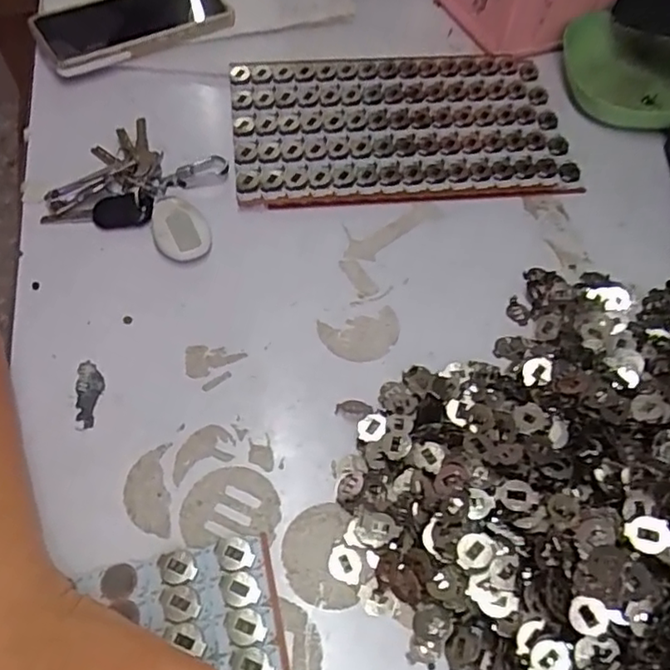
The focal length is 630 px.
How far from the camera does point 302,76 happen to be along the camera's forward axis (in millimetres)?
538

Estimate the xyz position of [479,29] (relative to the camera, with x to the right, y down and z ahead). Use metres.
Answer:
(0.138, -0.292, 0.598)

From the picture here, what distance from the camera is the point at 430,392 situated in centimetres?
38.3

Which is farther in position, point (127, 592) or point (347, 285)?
point (347, 285)

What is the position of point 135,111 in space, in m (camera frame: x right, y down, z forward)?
(-0.176, -0.197, 0.552)

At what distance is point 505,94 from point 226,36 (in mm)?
247

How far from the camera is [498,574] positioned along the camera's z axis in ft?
1.013

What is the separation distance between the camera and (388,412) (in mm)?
380

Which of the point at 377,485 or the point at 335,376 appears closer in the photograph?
the point at 377,485

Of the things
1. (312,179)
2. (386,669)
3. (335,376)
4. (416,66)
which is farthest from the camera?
(416,66)

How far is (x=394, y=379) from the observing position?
0.397m

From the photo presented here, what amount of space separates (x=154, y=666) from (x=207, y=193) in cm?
32.5

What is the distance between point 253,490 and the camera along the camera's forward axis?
0.355 metres

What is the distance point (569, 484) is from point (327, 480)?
0.131 m

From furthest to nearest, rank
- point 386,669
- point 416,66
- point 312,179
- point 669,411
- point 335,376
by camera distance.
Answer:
point 416,66
point 312,179
point 335,376
point 669,411
point 386,669

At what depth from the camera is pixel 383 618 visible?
1.056 feet

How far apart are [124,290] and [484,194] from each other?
276 mm

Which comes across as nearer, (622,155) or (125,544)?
(125,544)

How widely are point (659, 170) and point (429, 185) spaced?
0.186 meters

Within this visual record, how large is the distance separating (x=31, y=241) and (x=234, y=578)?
0.277 metres

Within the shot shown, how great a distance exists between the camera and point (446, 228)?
1.549 ft

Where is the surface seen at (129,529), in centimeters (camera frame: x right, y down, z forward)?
(-11.2, 10.6, 34.0)

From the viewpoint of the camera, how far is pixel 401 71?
53.1 centimetres
